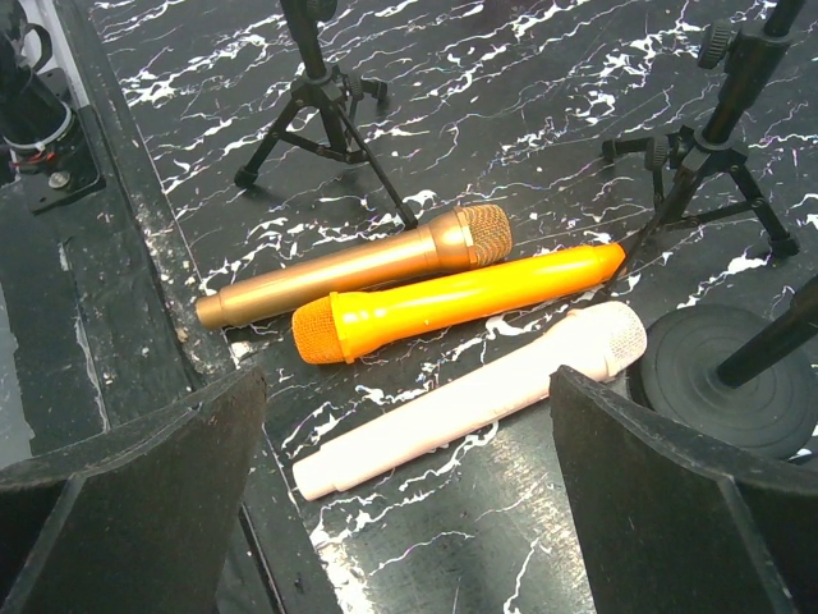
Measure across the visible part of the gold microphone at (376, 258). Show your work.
True size: about 23.2 cm
Endpoints: (196, 304), (508, 226)
Size in the image = sqrt((508 - 196)^2 + (304 - 226)^2) = 322 px
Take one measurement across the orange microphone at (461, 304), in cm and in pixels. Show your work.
True size: about 21.9 cm
Endpoints: (294, 336), (608, 278)
Size in the image = sqrt((608 - 294)^2 + (336 - 278)^2) = 319 px
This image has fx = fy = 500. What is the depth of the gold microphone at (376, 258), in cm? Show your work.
Depth = focal length * true size / size in the image = 500 * 23.2 / 322 = 36.0 cm
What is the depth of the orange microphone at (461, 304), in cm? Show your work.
Depth = focal length * true size / size in the image = 500 * 21.9 / 319 = 34.3 cm
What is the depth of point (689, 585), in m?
0.075
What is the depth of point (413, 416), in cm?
30.7
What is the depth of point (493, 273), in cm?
34.5
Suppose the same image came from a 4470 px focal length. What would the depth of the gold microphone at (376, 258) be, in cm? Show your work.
Depth = focal length * true size / size in the image = 4470 * 23.2 / 322 = 322.1 cm
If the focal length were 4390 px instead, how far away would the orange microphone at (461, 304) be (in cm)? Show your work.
Depth = focal length * true size / size in the image = 4390 * 21.9 / 319 = 301.4 cm
